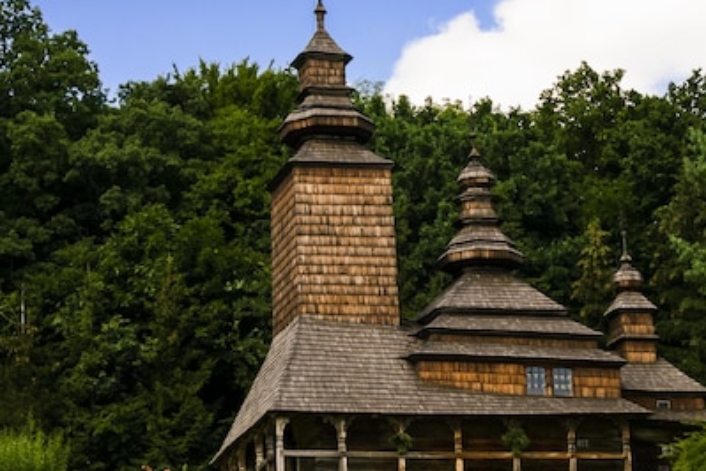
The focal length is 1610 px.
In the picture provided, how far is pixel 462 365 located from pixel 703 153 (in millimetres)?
12424

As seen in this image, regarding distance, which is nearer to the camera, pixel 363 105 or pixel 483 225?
pixel 483 225

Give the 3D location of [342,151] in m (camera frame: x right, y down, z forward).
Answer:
(-0.31, -2.44, 46.82)

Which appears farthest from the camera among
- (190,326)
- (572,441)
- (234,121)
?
(234,121)

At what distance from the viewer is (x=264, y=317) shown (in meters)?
53.6

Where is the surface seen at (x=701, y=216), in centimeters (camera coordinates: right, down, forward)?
(1210, -64, 5544)

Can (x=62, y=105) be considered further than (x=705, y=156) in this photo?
Yes

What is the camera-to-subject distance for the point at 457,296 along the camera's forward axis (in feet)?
148

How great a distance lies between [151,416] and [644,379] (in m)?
14.9

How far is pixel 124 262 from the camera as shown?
53905 mm

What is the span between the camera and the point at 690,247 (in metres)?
32.7

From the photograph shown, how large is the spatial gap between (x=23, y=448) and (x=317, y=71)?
21.2 meters

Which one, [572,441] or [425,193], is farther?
[425,193]

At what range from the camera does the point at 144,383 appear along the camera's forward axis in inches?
2036

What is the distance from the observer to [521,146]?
6343cm

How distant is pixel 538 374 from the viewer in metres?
43.9

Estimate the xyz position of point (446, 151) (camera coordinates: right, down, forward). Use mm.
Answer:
(3638, -3261, 62342)

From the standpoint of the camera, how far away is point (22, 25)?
201 feet

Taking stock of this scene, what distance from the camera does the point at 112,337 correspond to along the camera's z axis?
169 feet

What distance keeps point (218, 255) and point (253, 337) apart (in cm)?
365

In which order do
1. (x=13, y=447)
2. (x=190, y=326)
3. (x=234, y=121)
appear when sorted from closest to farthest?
(x=13, y=447), (x=190, y=326), (x=234, y=121)

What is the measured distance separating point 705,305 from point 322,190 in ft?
53.8

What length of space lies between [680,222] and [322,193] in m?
17.8
